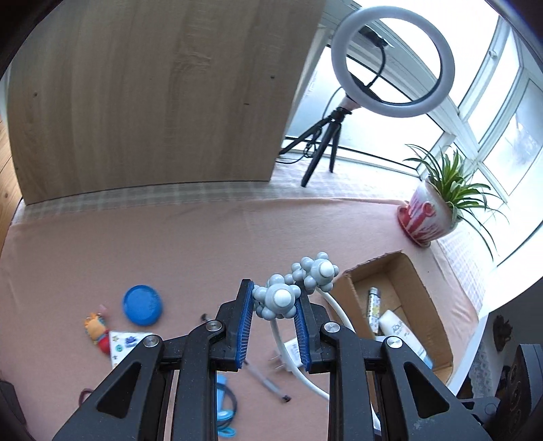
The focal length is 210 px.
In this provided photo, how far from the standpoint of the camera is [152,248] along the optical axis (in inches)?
10.08

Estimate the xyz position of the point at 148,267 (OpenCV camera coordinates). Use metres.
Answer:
(-0.162, 0.048, 0.238)

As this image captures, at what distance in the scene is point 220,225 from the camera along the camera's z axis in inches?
12.53

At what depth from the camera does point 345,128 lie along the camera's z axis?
57.9cm

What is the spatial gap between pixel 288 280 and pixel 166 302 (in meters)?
0.185

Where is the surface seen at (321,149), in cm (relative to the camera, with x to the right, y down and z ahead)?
(10.7, -17.5, 41.9)

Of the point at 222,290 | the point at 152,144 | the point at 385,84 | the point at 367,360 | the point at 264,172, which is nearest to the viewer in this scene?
the point at 367,360

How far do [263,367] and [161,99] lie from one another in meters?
0.391

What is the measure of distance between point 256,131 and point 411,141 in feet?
2.574

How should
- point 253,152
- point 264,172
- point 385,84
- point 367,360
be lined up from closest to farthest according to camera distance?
point 367,360 < point 253,152 < point 264,172 < point 385,84

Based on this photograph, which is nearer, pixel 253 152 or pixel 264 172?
pixel 253 152

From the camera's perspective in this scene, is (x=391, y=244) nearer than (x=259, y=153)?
No

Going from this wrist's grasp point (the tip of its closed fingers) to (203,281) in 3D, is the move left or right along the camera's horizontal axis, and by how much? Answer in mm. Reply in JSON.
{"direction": "left", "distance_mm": 88}

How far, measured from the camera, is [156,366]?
5.1cm

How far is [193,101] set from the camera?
26.1 centimetres

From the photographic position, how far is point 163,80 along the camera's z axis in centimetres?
21.6

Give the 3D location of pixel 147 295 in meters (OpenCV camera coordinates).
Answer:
(-0.145, 0.075, 0.205)

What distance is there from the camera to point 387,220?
494 millimetres

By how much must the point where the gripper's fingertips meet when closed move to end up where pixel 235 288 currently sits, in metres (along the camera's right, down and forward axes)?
(-0.048, 0.040, 0.133)

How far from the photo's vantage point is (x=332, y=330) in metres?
0.073

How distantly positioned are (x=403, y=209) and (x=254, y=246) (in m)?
0.490

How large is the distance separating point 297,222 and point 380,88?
52.7 cm

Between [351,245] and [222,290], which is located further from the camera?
[351,245]

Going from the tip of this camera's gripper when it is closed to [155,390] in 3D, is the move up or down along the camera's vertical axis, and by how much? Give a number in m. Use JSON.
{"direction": "down", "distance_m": 0.016}

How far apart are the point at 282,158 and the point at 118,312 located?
48.1 cm

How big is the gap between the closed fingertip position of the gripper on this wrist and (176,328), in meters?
0.155

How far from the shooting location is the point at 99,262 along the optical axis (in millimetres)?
211
